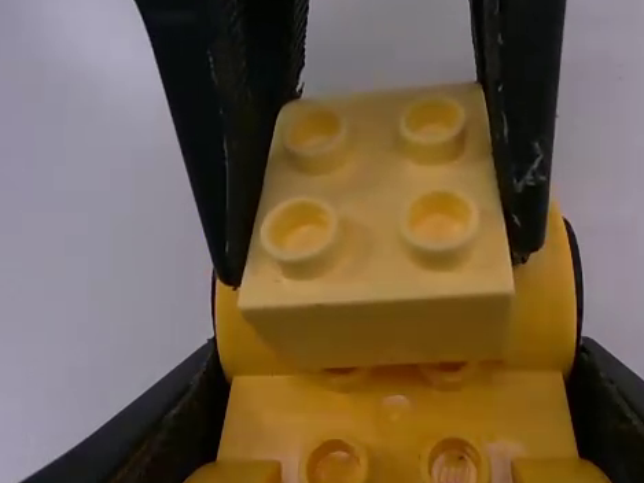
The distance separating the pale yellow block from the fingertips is 39 millimeters.
